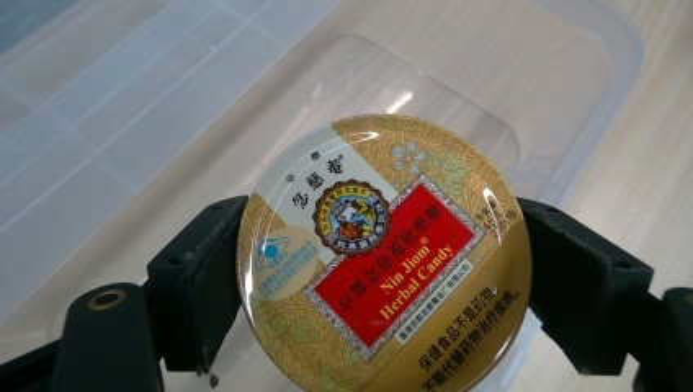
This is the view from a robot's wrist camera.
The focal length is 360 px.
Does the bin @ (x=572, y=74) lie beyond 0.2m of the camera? yes
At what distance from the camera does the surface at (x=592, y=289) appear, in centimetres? around 6.9cm
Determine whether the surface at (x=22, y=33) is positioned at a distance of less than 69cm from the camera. yes
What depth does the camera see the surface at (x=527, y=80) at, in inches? around 11.0in
